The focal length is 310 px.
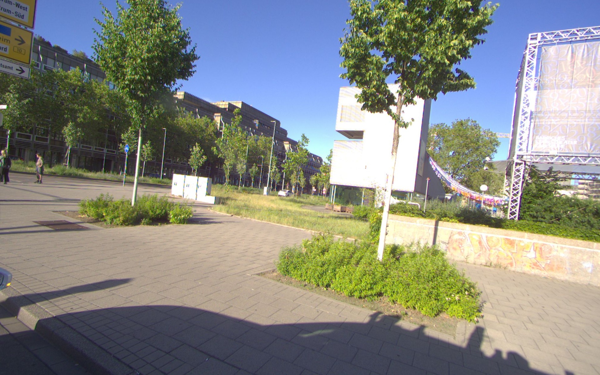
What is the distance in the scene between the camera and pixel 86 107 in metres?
49.1

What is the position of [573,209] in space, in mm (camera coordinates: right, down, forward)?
(10954, 511, 12399)

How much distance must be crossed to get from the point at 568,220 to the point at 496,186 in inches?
2497

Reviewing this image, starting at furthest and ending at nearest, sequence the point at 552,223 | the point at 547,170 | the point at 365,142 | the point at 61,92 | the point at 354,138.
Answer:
1. the point at 61,92
2. the point at 354,138
3. the point at 365,142
4. the point at 547,170
5. the point at 552,223

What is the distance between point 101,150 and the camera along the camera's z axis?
65377 mm

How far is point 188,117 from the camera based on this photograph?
70354mm

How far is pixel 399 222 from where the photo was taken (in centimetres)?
879

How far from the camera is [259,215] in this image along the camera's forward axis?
11816mm

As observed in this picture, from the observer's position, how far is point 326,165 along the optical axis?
154 feet

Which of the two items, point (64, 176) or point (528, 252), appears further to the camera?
point (64, 176)

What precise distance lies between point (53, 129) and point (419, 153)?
60380mm

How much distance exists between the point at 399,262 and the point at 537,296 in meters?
2.38

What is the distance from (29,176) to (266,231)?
23616 mm

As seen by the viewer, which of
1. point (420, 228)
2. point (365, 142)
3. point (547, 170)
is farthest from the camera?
point (365, 142)

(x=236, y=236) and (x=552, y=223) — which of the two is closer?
(x=236, y=236)

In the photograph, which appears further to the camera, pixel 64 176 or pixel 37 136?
pixel 37 136

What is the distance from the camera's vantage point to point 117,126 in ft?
201

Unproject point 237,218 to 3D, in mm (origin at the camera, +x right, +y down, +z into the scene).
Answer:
(-2343, 813, 11370)

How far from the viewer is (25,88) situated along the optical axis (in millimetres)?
47359

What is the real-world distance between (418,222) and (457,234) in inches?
38.5

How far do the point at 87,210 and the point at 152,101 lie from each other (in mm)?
3362

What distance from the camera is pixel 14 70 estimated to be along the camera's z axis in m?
9.14

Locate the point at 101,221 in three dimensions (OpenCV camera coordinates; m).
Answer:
(-4.99, 0.60, 7.70)
